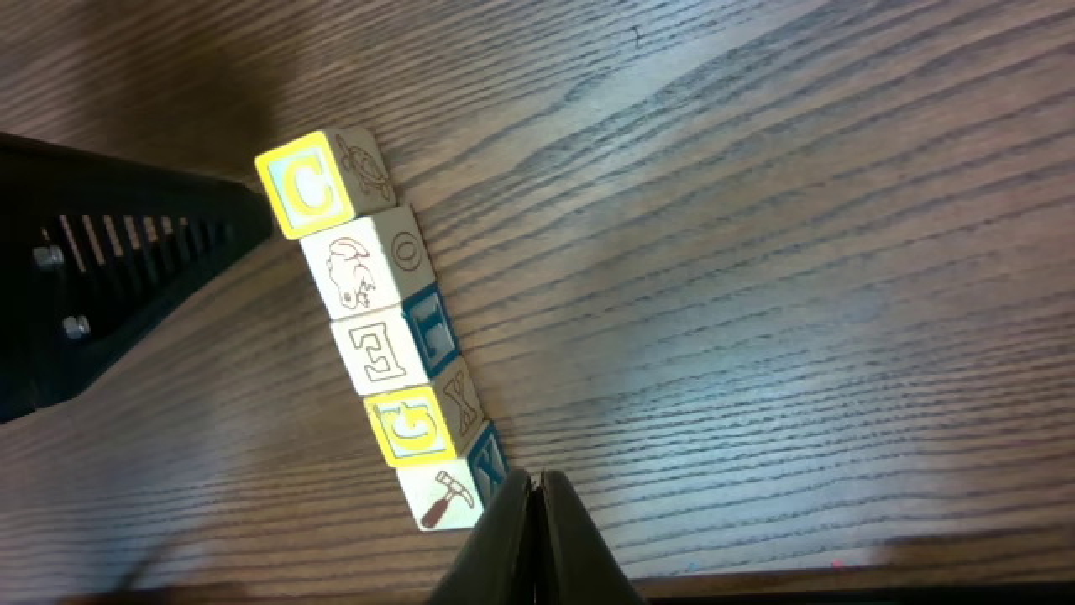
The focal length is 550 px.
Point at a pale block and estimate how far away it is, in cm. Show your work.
Pixel: (397, 347)
Edges: (345, 365), (450, 325)
Span in the image = √((450 − 345)² + (365 − 325)²) = 112 px
True span ≈ 4.0 cm
Distance from the camera = focal length × true span ÷ span in the image = 550 × 4.0 ÷ 112 = 19.6 cm
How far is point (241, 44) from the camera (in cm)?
20.3
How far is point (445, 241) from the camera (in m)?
0.206
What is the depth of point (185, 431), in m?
0.271
